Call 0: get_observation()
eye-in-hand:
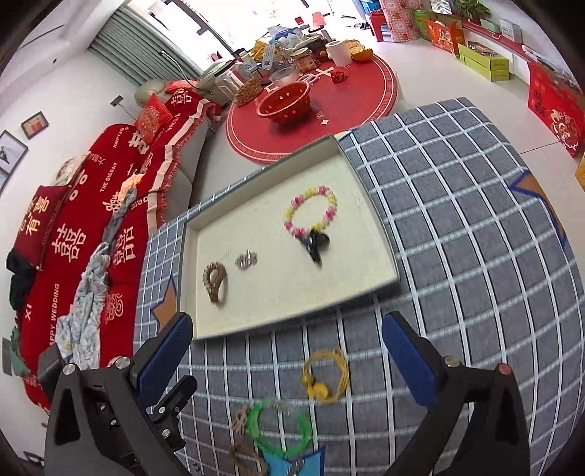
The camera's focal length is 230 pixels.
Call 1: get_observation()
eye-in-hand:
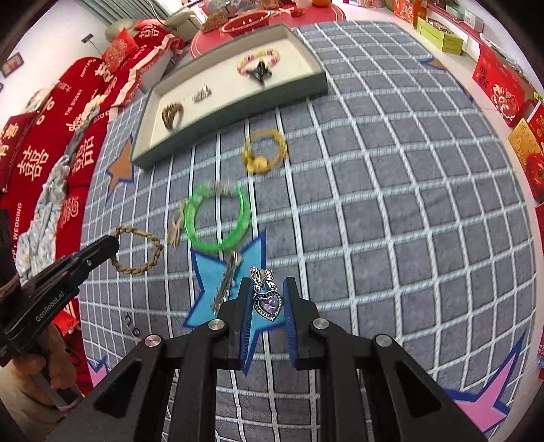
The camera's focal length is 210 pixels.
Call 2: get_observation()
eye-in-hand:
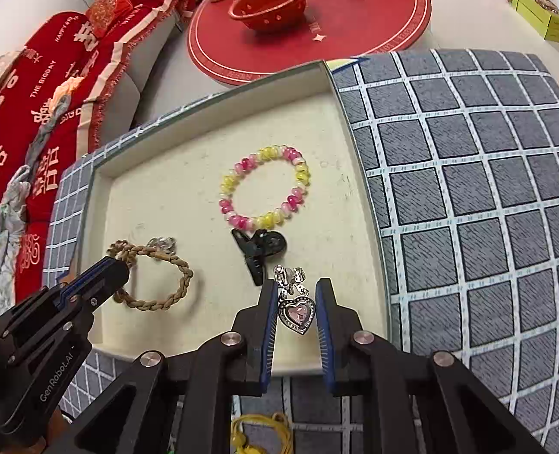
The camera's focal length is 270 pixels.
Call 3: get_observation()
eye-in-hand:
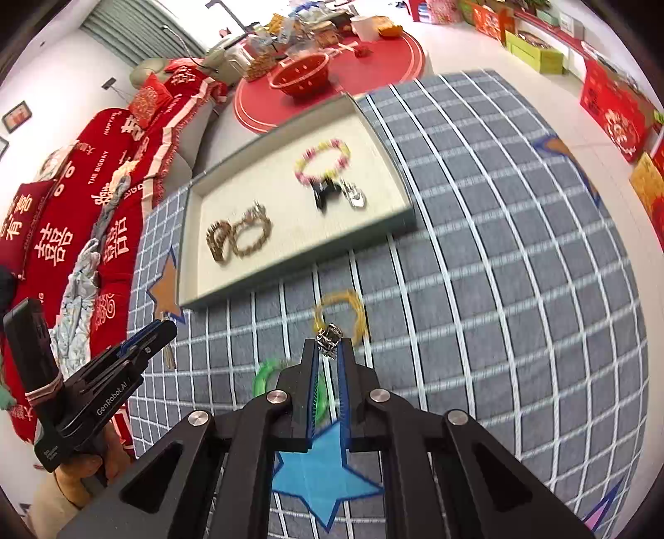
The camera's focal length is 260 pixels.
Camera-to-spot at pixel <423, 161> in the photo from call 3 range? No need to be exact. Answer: Depth: 23 centimetres.
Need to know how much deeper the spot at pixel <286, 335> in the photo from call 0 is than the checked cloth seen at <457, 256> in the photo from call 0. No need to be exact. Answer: 6 centimetres farther.
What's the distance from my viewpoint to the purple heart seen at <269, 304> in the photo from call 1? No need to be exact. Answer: Somewhere near 12 centimetres.
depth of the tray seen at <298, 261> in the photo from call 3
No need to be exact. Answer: Around 24 centimetres.
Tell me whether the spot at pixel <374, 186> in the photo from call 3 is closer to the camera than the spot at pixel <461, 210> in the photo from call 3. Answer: No
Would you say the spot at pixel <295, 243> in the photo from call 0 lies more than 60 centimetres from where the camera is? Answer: No
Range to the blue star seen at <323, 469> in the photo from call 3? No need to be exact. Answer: Depth: 19 centimetres.
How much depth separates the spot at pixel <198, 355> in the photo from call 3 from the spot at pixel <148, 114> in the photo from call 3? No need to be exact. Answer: The spot at pixel <148, 114> in the photo from call 3 sits 101 centimetres further back.
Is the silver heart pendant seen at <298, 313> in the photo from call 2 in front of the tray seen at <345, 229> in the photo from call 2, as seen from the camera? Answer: Yes
